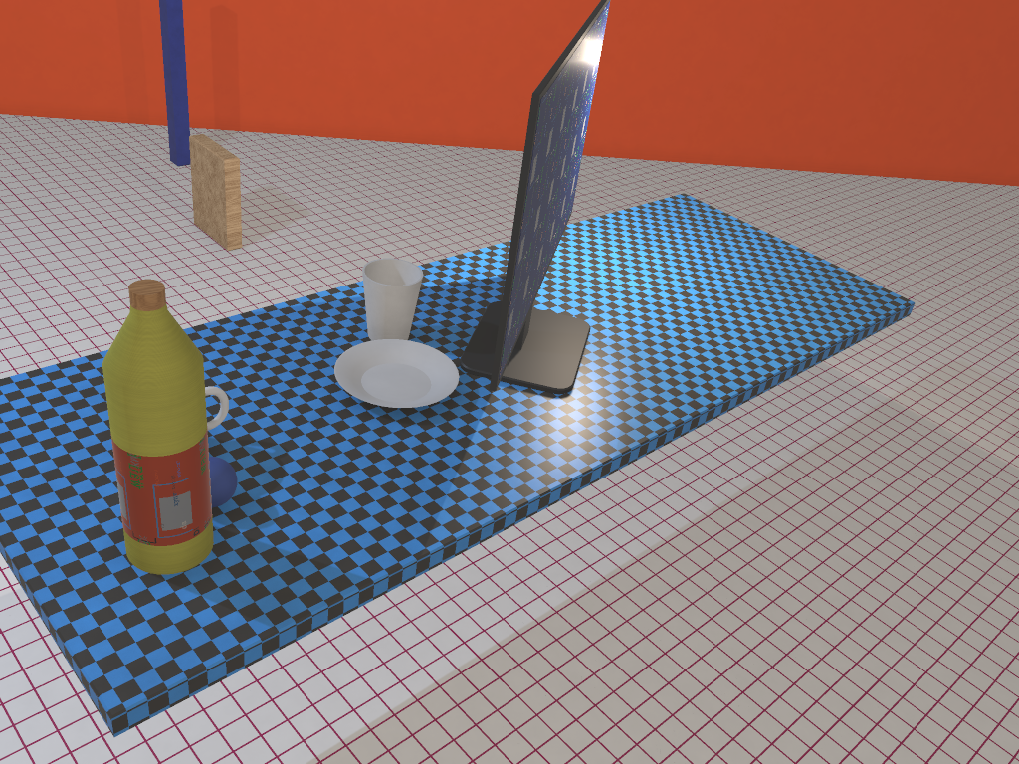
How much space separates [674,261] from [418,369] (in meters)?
0.65

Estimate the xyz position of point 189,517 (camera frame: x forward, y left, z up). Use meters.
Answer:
(0.935, 0.320, -0.136)

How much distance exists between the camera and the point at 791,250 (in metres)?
1.88

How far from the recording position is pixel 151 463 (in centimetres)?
87.9

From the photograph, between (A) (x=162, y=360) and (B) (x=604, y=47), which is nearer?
(A) (x=162, y=360)

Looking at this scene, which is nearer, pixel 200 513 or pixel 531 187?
pixel 200 513

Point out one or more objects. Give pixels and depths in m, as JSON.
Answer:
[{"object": "plate", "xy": [396, 373], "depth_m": 1.316}, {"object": "monitor", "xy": [541, 230], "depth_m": 1.216}]

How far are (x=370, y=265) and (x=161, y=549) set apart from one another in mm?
563

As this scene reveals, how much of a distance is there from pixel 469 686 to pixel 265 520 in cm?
72.2

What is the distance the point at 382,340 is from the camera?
53.15 inches

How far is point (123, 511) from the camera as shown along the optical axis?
3.052ft

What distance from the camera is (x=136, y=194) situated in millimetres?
3083

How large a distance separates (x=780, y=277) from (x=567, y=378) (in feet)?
2.05

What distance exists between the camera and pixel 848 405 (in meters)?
2.57

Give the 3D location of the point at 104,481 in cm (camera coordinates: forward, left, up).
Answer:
(106.2, 46.0, -11.4)

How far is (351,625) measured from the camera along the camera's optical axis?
5.594ft

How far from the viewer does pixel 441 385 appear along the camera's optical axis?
1294 millimetres

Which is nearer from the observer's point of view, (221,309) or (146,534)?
(146,534)
